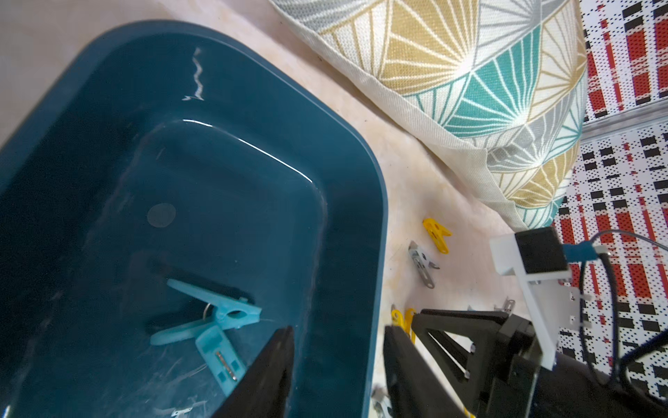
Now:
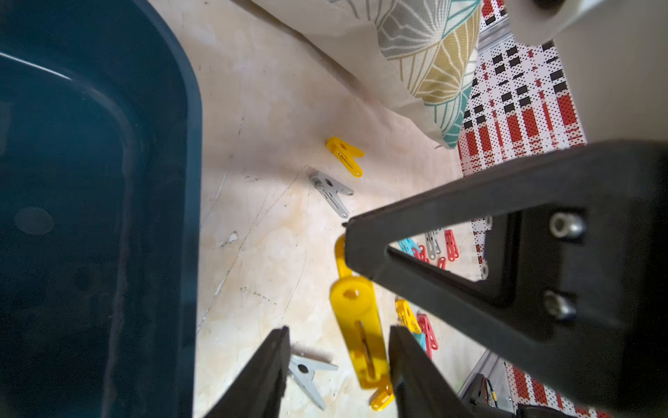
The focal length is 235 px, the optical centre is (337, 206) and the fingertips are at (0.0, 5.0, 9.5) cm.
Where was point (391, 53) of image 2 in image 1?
[495, 169]
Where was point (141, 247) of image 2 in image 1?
[320, 289]
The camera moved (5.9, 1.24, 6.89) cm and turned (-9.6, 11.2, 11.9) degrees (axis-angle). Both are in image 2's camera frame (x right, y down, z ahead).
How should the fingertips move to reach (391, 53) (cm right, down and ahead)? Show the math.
Match in image 1: (495, 169)
Lens distortion: small, but non-square pixels can throw off triangulation
Estimated depth ≈ 20.7 cm
Right of the camera ≈ 4.7 cm
Down from the camera ≈ -12.6 cm
From the fingertips = (right, down, depth) - fingertips = (4.7, -12.6, 20.7) - (0.0, 5.0, 9.5) = (4.7, -17.6, 11.2) cm
Would the fingertips close on that exact spot? no
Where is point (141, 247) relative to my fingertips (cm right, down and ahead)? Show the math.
Match in image 1: (320, 289)
Lens distortion: small
Without the rotation = (320, 289) rotated by (9.6, -11.2, -11.9) degrees = (288, 255)
Parallax in x = 288 - 141 = 147 px
Pixels from centre = 288 - 337 = -49 px
Depth = (focal length * move right - pixels from centre * move ahead) / parallax = (235 * 5.9 - (-49) * 6.89) / 147 = (1386.5 - (-337.61)) / 147 = 1724.11 / 147 = 11.7 cm
Right of the camera ≈ -9.8 cm
Down from the camera ≈ 1.9 cm
From the fingertips = (right, down, depth) - fingertips = (-9.8, 1.9, 11.7) - (0.0, 5.0, 9.5) = (-9.8, -3.1, 2.2) cm
Would the fingertips close on that exact spot? no
